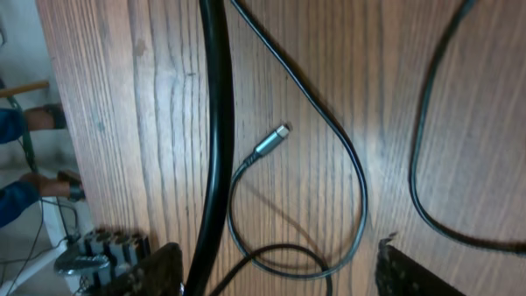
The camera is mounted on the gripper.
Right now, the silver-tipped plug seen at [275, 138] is 13 centimeters from the gripper tips.
